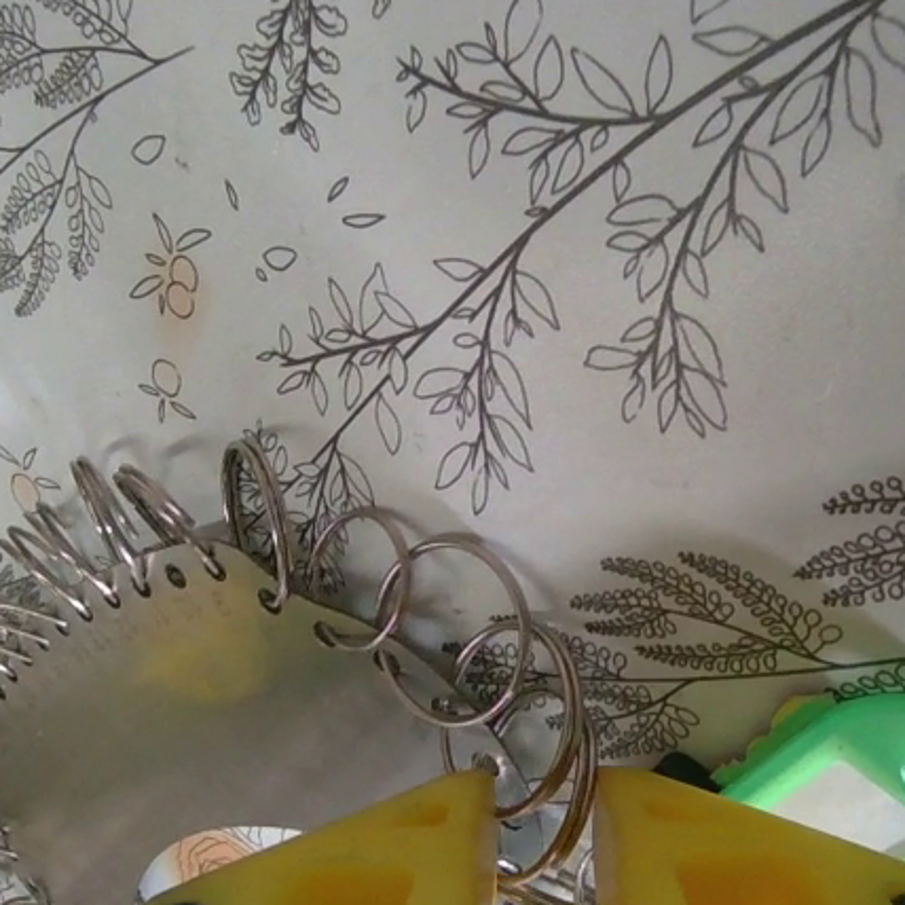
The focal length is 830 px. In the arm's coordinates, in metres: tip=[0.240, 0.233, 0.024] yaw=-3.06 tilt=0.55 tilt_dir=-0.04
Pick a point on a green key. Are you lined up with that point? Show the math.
Green key: pixel (870, 783)
Going straight down, the gripper lands at: (587, 760)
Gap right in the picture ≈ 0.032 m
Gap up in the picture ≈ 0.009 m (measured parallel to the ground, though from here the point appears below the landing spot)
Picture right, in the arm's axes = (cos(yaw), sin(yaw)) = (cos(-3.06), sin(-3.06)) = (-0.997, -0.082)
Picture up, in the arm's axes = (-sin(yaw), cos(yaw)) = (0.082, -0.997)
Move = gap right · picture right + gap up · picture up = 0.032 · (-0.997, -0.082) + 0.009 · (0.082, -0.997) = (-0.031, -0.012) m
Goal = tip + move = (0.240, 0.233) + (-0.031, -0.012) = (0.209, 0.221) m
Distance to move = √((-0.031)² + (-0.012)²) = 0.033 m
Lined up (within 0.02 m)? 0.033 ≥ 0.02, so no
